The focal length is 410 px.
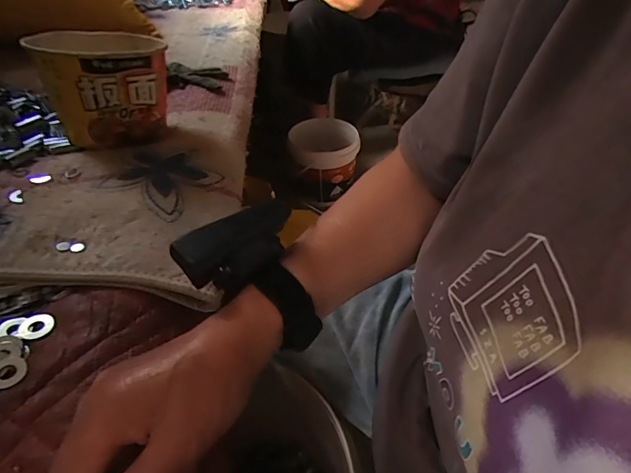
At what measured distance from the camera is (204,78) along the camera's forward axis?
2.204 feet

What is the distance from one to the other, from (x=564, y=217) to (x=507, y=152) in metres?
0.048

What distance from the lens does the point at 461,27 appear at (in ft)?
4.161

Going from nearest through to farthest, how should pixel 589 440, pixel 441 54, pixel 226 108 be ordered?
pixel 589 440 → pixel 226 108 → pixel 441 54

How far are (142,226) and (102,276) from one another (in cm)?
7.5

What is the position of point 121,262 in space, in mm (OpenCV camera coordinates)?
(-163, 22, 364)

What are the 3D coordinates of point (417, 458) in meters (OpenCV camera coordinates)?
(0.068, 0.145, 0.262)

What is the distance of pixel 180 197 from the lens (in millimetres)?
448

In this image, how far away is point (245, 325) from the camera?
23.0 centimetres

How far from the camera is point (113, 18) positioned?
92.8cm

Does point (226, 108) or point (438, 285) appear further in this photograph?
point (226, 108)

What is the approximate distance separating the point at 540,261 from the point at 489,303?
3.3 centimetres

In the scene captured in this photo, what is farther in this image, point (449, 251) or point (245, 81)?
point (245, 81)

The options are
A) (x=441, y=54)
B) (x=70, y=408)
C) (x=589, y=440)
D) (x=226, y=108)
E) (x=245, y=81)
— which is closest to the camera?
(x=589, y=440)

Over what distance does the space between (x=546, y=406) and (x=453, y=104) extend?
0.570 ft

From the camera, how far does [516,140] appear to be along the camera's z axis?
0.193 meters

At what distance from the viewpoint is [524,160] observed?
0.189 m

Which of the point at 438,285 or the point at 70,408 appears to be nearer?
the point at 438,285

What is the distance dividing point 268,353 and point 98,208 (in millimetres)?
275

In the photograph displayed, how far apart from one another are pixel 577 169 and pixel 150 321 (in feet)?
1.036

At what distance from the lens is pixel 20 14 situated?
2.897ft

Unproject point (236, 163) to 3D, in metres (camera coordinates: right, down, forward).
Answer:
(-0.098, -0.092, 0.530)

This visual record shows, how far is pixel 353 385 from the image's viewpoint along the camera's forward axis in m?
0.407
